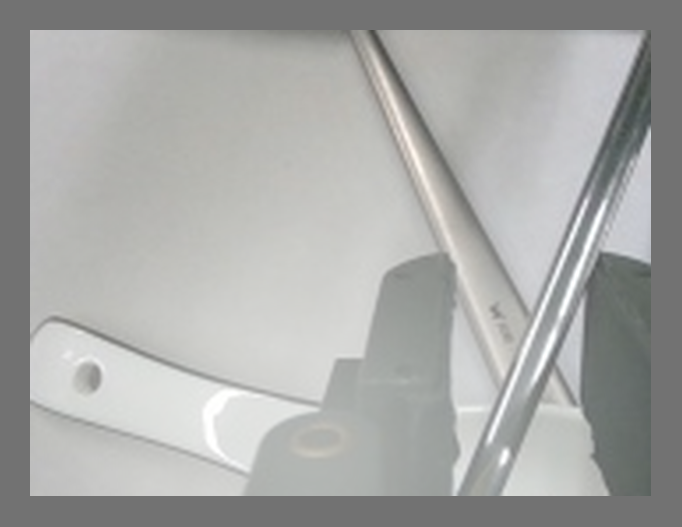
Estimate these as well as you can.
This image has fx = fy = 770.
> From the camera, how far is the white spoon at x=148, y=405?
147 mm
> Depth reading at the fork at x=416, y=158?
165 mm
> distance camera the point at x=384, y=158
170 mm
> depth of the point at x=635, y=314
82 mm
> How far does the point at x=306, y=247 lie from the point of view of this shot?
166 mm
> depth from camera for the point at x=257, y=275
165 mm
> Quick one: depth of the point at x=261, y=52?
185 mm
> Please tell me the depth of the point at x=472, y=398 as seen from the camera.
147 mm
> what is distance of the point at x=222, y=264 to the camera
168 mm
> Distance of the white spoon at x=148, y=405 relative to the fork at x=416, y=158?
73 mm
